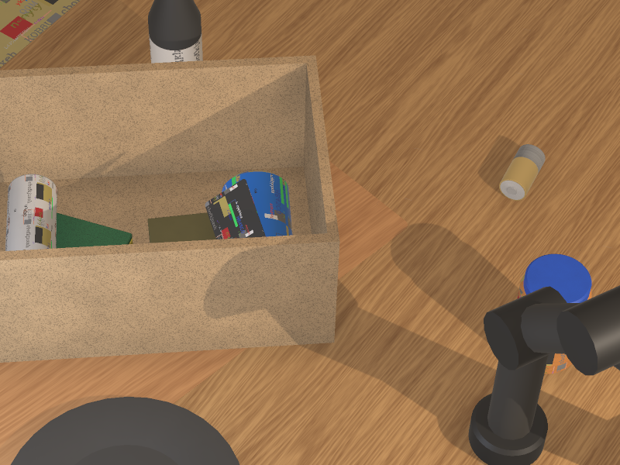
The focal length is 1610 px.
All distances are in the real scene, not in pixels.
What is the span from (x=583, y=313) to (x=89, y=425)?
55.3 centimetres

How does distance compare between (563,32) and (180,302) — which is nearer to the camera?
(180,302)

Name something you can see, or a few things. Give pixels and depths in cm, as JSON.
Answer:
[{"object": "card", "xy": [235, 213], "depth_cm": 166.8}]

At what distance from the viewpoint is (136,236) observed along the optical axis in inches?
70.43

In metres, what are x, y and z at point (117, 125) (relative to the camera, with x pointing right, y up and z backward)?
(-0.213, 0.119, -1.780)

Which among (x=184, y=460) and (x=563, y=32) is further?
(x=563, y=32)

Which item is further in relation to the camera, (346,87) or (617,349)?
(346,87)

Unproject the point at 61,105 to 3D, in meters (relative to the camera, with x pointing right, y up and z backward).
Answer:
(-0.270, 0.139, -1.748)

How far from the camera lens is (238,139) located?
1816 mm

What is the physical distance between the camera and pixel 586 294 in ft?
5.257

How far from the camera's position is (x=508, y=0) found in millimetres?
2052

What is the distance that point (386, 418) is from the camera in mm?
1648

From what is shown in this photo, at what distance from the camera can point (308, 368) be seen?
5.528 feet

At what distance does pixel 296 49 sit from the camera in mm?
1987

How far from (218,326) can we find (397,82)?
1.474ft

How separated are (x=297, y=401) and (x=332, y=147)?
0.357 metres

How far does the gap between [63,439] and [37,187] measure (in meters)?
0.288

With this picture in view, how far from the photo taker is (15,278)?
5.169 feet
